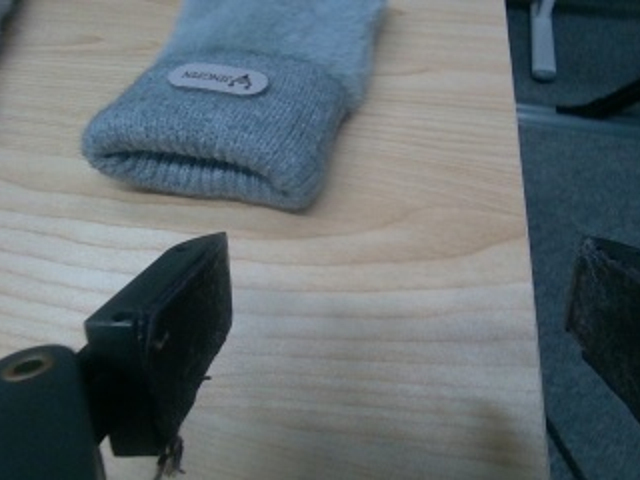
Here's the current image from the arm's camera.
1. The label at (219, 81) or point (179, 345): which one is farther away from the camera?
label at (219, 81)
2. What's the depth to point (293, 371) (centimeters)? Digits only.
13
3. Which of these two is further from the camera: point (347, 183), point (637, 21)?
point (637, 21)
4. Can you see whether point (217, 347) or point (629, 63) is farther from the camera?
point (629, 63)
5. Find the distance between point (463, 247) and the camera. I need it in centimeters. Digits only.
15
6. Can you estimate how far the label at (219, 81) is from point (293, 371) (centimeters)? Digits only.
11
